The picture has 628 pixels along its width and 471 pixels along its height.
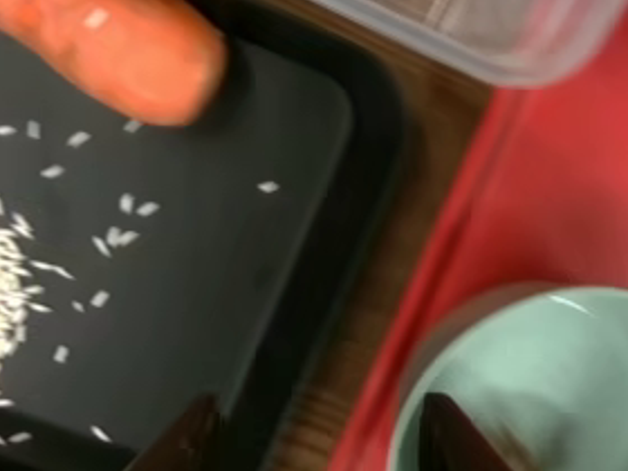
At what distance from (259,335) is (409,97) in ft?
0.32

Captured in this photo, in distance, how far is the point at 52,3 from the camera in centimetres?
19.6

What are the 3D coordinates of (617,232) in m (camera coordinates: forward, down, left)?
(0.264, -0.001, -0.111)

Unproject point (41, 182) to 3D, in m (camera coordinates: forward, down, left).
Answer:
(0.239, -0.018, 0.089)

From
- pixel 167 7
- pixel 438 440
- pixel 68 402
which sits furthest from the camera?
pixel 68 402

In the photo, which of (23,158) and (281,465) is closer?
(23,158)

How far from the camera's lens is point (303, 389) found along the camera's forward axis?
0.25 metres

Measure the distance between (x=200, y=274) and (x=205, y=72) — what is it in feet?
0.26

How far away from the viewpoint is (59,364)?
0.835 ft

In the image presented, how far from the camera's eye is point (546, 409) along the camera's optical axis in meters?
0.28

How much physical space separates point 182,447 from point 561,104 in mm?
210

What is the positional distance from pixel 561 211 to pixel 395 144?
0.216 feet

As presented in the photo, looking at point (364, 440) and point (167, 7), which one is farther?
point (364, 440)

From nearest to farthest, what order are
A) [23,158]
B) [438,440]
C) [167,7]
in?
[438,440] → [167,7] → [23,158]

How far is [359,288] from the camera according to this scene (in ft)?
0.85

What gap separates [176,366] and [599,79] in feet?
0.59

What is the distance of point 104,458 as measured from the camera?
265 millimetres

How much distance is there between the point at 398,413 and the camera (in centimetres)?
26.0

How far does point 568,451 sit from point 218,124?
18.0 cm

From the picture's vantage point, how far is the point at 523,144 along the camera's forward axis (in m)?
0.25

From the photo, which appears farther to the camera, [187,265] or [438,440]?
[187,265]

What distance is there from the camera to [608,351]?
270 millimetres

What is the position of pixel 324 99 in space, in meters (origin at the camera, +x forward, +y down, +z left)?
(0.242, -0.046, -0.003)
